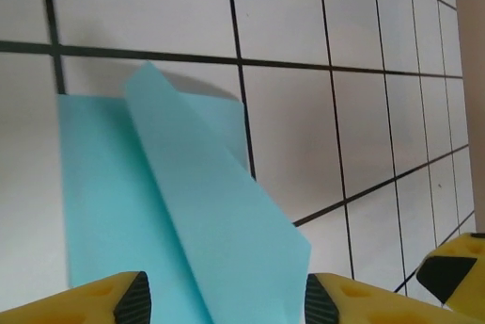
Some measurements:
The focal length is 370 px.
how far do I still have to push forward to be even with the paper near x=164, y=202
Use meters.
0.069 meters
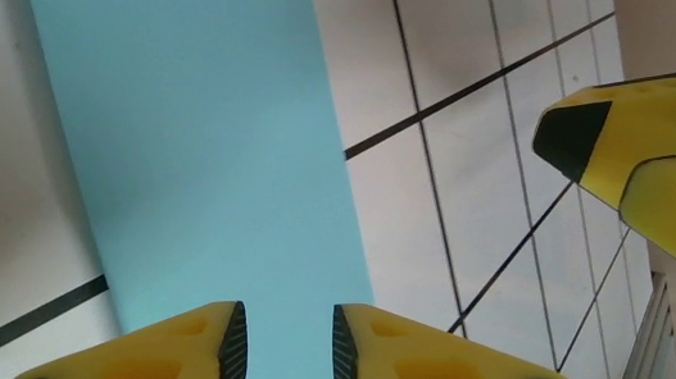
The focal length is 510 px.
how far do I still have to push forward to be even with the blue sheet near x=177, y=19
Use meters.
0.070 meters
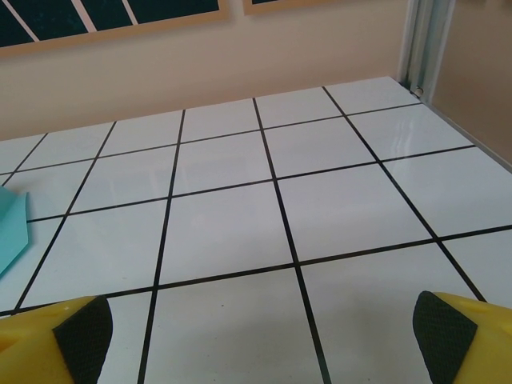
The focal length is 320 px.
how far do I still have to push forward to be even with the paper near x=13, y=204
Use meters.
0.214 meters
